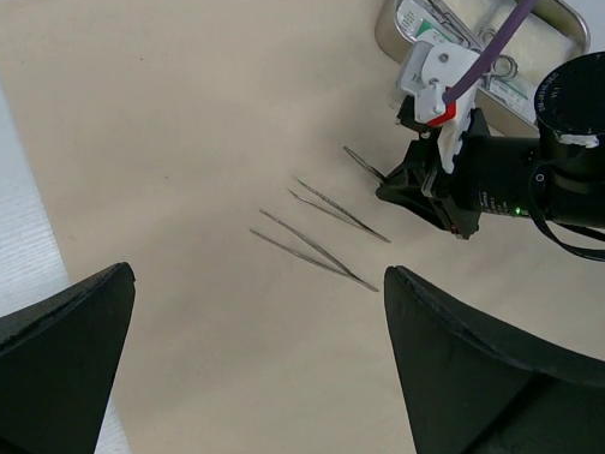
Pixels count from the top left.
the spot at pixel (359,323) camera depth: 45 cm.
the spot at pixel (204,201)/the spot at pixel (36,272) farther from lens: The spot at pixel (204,201).
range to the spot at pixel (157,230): 39 cm.
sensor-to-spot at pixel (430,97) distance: 29 cm.
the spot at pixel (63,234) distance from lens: 36 cm.
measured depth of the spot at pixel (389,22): 45 cm.
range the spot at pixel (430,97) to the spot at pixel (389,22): 21 cm.
